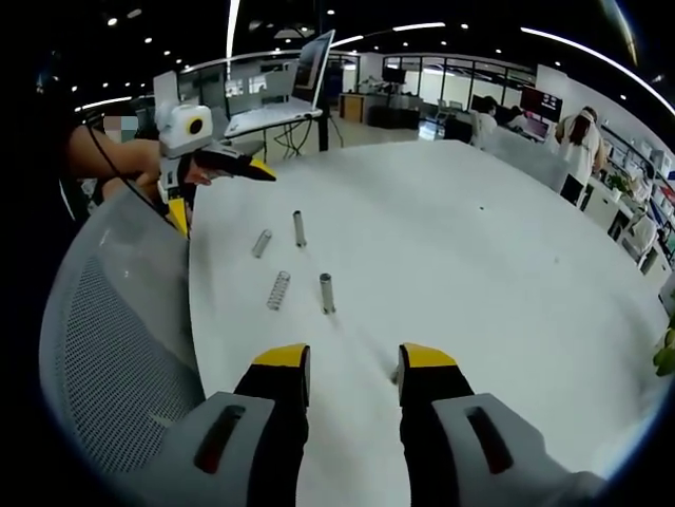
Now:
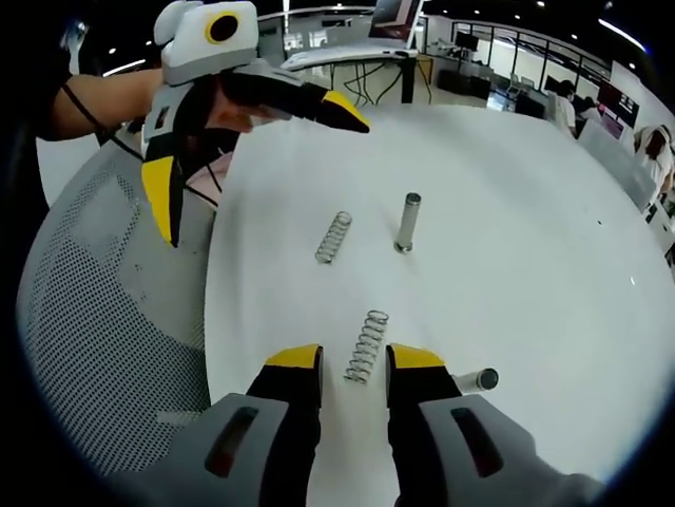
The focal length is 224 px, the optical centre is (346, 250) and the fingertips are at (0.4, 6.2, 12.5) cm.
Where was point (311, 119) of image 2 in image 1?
[245, 180]
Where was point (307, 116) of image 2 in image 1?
[242, 175]
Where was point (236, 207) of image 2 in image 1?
[203, 237]
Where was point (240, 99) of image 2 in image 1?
[204, 165]
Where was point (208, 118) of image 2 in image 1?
[186, 176]
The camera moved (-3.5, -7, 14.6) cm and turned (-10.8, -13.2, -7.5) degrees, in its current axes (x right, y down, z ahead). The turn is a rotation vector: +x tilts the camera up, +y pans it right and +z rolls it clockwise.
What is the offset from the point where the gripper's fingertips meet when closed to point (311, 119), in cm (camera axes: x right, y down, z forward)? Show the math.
In image 1: (245, 180)
Lens distortion: too large to triangulate
Depth ≈ 16.3 cm
Right of the camera ≈ -2.9 cm
Down from the camera ≈ -10.9 cm
Offset = (right, down, depth) - fingertips = (-2.9, -10.9, 16.3) - (0.4, 6.2, 12.5) = (-3.3, -17.1, 3.8) cm
Would the fingertips close on that exact spot? no
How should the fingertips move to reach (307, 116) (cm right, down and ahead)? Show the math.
In image 1: (242, 175)
Lens distortion: too large to triangulate
Depth ≈ 16.0 cm
Right of the camera ≈ -3.3 cm
Down from the camera ≈ -11.1 cm
Offset = (right, down, depth) - fingertips = (-3.3, -11.1, 16.0) - (0.4, 6.2, 12.5) = (-3.7, -17.3, 3.5) cm
Would the fingertips close on that exact spot? no
